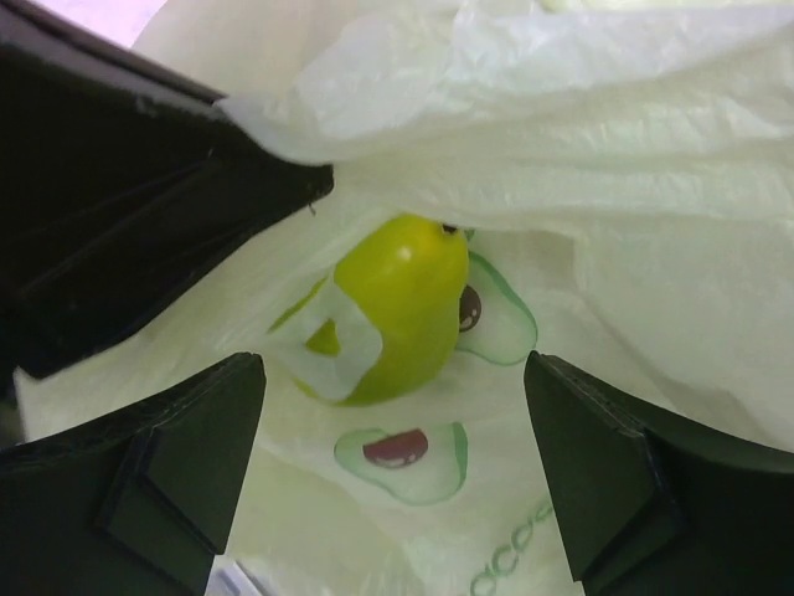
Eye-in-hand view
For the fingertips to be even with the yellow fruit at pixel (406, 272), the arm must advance 2.3 centimeters.
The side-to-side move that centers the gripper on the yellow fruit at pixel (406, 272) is 0.7 centimeters to the right.
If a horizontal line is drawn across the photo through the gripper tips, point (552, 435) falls below it.
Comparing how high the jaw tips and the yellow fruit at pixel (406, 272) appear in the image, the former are lower.
